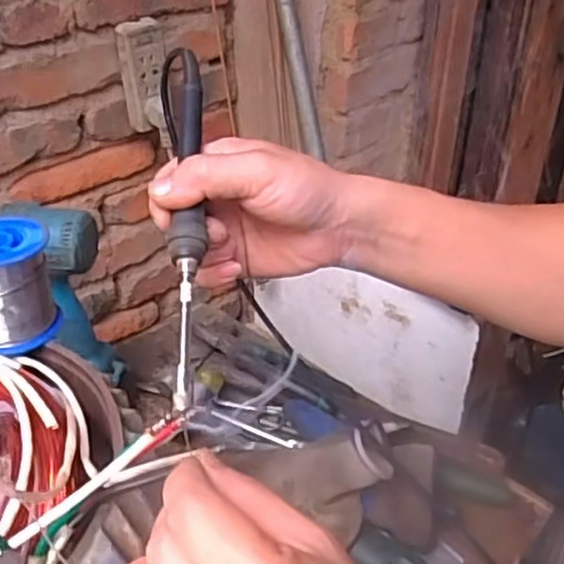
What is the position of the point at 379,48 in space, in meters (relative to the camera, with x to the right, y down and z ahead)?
(0.131, -0.316, 0.911)

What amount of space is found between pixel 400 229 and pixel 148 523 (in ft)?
0.70

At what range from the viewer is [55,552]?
30.3cm

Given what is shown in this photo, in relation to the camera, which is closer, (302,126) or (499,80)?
(302,126)

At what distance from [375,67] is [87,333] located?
0.54m

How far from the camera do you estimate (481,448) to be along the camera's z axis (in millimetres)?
627

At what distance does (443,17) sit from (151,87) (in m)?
0.43

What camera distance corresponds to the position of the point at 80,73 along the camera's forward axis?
0.81 meters

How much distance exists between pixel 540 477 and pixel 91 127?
3.105 feet

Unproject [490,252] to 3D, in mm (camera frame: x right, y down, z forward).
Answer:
(126, -18, 415)

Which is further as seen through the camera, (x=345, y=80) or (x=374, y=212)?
(x=345, y=80)

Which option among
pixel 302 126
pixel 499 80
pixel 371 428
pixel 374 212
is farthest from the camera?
pixel 499 80

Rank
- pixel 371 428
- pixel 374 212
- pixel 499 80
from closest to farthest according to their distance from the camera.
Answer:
pixel 374 212 → pixel 371 428 → pixel 499 80

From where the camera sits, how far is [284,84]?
91.0cm

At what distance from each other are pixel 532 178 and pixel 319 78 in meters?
0.39

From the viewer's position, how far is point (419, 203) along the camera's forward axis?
1.338 ft

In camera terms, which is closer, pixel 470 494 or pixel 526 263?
pixel 526 263

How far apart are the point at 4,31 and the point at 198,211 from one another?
51.1 centimetres

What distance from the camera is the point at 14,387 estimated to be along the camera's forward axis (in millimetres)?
343

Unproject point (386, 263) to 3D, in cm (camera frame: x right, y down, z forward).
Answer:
(6.4, -1.1, 41.2)

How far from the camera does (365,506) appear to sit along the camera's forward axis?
54.9cm

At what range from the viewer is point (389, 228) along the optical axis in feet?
1.32

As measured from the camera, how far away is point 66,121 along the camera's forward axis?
2.705ft
